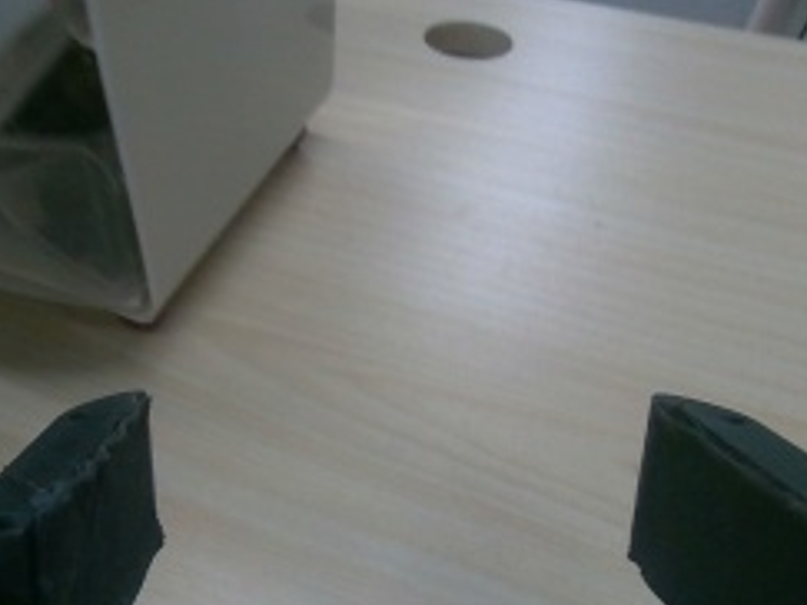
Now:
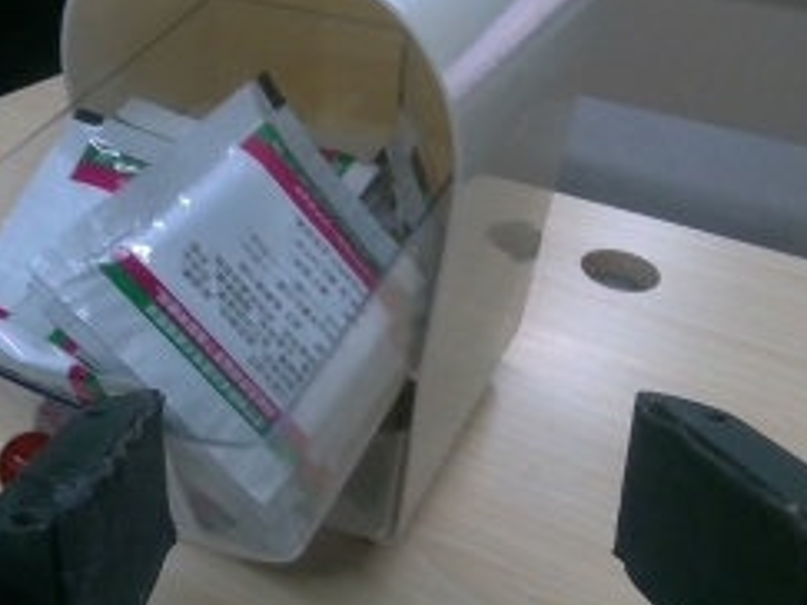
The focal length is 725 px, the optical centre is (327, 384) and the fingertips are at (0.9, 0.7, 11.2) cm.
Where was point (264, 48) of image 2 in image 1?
out of view
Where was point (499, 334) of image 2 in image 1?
[302, 95]
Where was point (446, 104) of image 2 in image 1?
out of view
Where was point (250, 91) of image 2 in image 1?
out of view
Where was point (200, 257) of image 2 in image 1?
out of view
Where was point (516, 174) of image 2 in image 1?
out of view
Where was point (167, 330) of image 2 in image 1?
out of view
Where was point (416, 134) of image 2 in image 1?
out of view
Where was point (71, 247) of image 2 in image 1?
out of view
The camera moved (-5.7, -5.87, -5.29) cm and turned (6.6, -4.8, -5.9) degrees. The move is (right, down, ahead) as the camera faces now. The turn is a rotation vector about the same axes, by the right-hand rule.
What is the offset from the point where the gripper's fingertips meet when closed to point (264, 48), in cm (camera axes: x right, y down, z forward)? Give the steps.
Same point in image 1: out of view, so can't triangulate
Depth by eye ≈ 26.0 cm
Right of the camera ≈ -2.3 cm
Down from the camera ≈ -12.2 cm
From the fingertips = (right, down, depth) - fingertips = (-2.3, -12.2, 26.0) - (0.9, 0.7, 11.2) = (-3.2, -12.9, 14.8) cm
Between the fingers? no
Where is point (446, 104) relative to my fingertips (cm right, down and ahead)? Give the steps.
Same point in image 1: out of view, so can't triangulate
Depth by eye ≈ 16.2 cm
Right of the camera = (x - centre x) · depth / focal length = (446 - 327) · 16.2 / 725 = 2.7 cm
Down from the camera = (y - centre y) · depth / focal length = (104 - 384) · 16.2 / 725 = -6.3 cm
From the fingertips = (right, down, depth) - fingertips = (2.7, -6.3, 16.2) - (0.9, 0.7, 11.2) = (1.8, -7.0, 5.0) cm
Between the fingers? no
